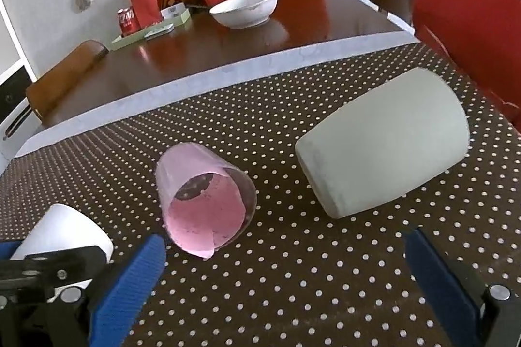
How far into the scene is the pink cup near x=205, y=202, counting from the camera? In cm, please.

23.7 centimeters

Compare the grey-white cup near x=384, y=158 with the white bowl near x=244, y=8: which one is closer to the camera?

the grey-white cup

Which sits in front relative to the camera, the brown dotted tablecloth near x=331, y=332 or the soda can near x=128, y=21?

the brown dotted tablecloth

Find the true width of the grey-white cup near x=384, y=158. In cm, please.

7.2 centimeters

What depth would a depth sensor at the camera report for the red-covered chair near x=496, y=57? In cm, please.

37.3 centimeters

